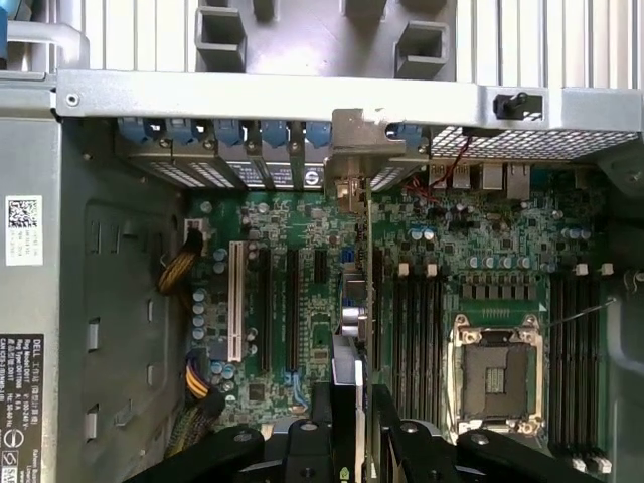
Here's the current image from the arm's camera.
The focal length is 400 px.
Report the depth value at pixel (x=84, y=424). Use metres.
0.164 m
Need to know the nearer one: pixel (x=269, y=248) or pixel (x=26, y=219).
Pixel (x=26, y=219)
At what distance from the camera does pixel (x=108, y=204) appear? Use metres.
0.180 m
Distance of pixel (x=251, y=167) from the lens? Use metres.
0.215 m
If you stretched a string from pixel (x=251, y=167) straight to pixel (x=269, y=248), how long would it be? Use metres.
0.092 m
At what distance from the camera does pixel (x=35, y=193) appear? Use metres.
0.143 m
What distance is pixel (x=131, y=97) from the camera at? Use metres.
0.142 m
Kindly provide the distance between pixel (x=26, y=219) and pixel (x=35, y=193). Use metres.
0.010 m
